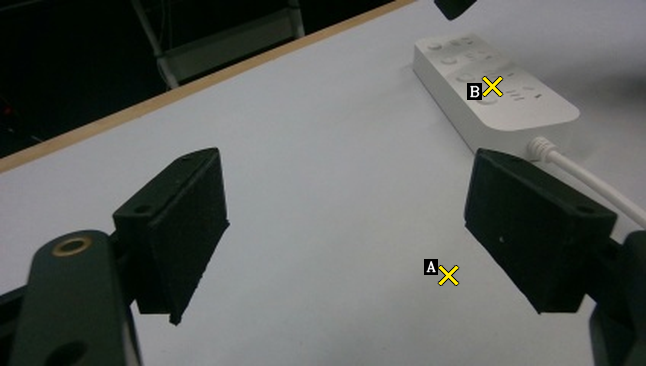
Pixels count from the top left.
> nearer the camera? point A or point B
point A
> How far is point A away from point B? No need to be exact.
7 in
